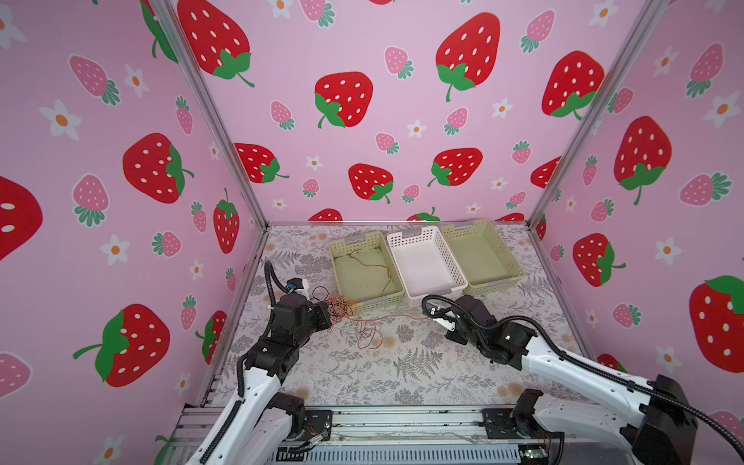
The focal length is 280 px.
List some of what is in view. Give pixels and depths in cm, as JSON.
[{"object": "white perforated basket", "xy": [425, 267], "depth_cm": 108.1}]
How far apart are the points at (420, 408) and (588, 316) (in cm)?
63.7
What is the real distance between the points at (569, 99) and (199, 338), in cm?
135.6
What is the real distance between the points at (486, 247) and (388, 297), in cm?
48.9
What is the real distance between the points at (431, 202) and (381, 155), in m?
0.301
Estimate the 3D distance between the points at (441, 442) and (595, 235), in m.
0.780
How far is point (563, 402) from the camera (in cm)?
59.8
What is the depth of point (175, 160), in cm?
75.4
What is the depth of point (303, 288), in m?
0.718
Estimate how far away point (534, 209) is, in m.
1.221
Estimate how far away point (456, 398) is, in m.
0.796
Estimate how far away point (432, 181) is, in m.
1.120
